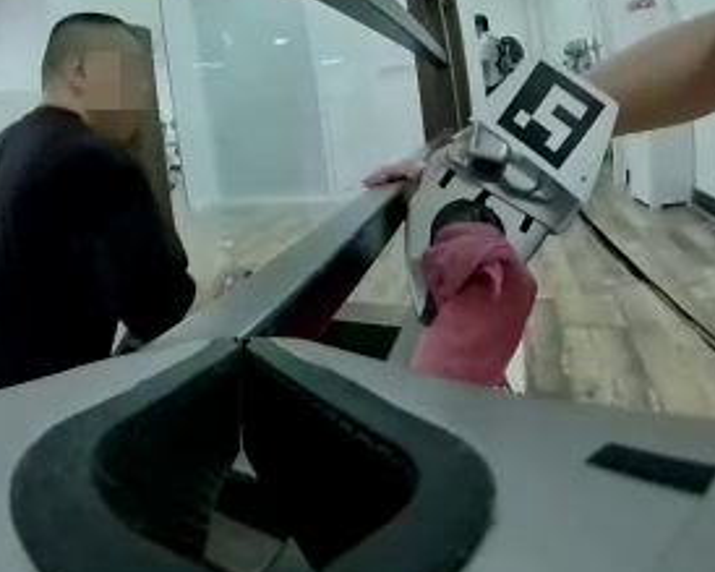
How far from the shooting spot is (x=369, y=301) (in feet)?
5.329

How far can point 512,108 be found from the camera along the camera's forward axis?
0.250 meters

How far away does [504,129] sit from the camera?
255 mm

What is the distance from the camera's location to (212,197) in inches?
148.65

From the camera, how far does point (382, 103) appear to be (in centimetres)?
310.0

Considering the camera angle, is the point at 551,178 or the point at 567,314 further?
the point at 567,314

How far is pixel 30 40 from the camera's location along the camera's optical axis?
1.989m

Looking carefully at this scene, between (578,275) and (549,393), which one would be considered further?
(578,275)

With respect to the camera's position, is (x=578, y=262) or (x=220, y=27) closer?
(x=578, y=262)

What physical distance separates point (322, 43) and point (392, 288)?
2.464 metres

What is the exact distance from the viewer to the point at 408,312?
1.504 meters

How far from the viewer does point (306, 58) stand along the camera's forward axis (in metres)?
3.082

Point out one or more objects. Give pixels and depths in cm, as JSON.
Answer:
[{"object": "marker cube", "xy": [549, 124], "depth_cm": 24.5}]

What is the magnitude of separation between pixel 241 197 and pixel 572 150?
4006 millimetres

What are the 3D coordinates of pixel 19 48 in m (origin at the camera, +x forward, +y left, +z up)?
(2.060, 2.776, 1.820)

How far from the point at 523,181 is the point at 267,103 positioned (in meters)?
3.622

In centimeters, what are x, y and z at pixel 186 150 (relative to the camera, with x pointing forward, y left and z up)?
(341.2, 163.1, 126.1)

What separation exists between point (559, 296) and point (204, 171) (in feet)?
10.859
